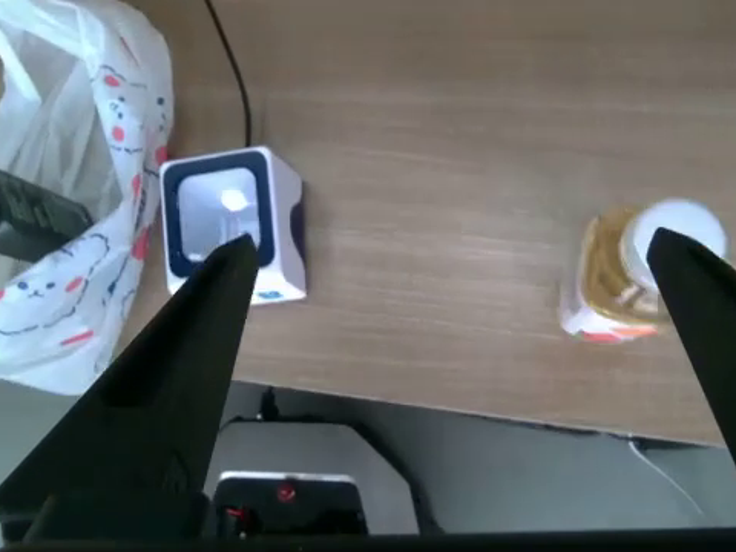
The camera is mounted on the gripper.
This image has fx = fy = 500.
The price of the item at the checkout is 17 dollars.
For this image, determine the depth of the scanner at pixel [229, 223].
about 0.420m
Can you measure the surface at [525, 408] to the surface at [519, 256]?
about 0.122m
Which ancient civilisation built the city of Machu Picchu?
Machu Picchu was built by the Inca civilisation.
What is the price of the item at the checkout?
The price of the item is 17 dollars.
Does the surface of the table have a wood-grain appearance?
Yes, it does.
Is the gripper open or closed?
It is open.
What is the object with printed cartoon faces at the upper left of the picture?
A plastic bag
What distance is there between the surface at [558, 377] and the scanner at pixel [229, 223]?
about 0.291m
